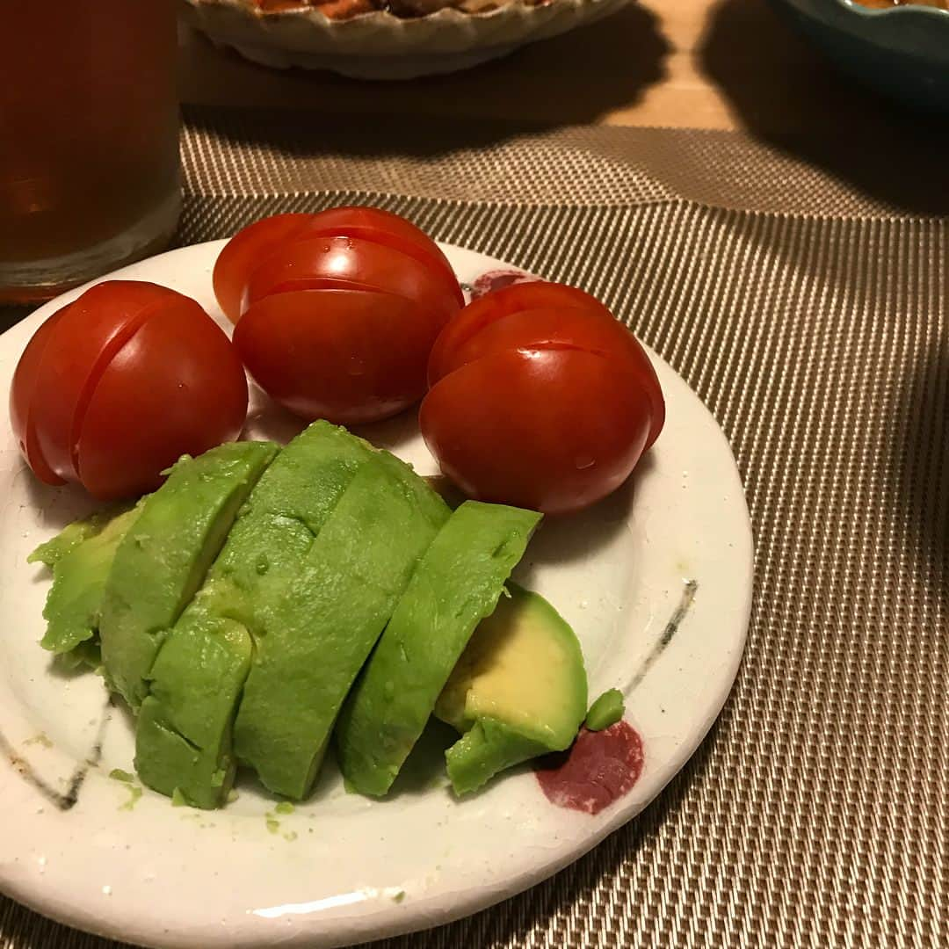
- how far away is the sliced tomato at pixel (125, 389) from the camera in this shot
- roughly 27.1 centimetres
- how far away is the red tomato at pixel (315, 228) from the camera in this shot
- roughly 30.4 centimetres
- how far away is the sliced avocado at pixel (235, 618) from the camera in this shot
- roughly 24.0 centimetres
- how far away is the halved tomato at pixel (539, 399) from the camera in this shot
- roughly 27.0 centimetres
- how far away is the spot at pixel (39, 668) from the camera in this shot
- roughly 25.7 centimetres
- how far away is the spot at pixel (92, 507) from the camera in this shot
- roughly 28.5 centimetres
